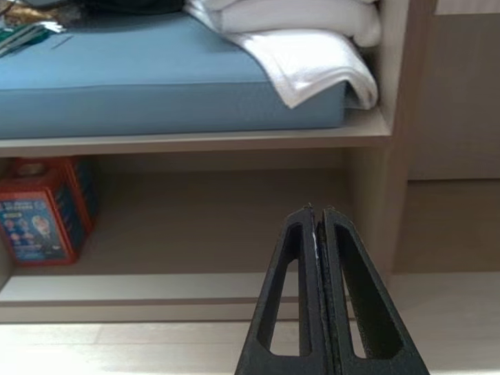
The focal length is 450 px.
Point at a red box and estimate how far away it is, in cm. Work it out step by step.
Position in the image: (32, 206)
Opposite edges: (14, 165), (58, 264)
Apparent size = sqrt((58 - 14)^2 + (264 - 165)^2) = 108 px
Physical size: about 22.6 cm
Distance = focal length * physical size / apparent size = 450 * 22.6 / 108 = 94.2 cm
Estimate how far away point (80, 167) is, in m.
1.043
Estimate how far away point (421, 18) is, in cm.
58.1
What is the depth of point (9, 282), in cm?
95.6
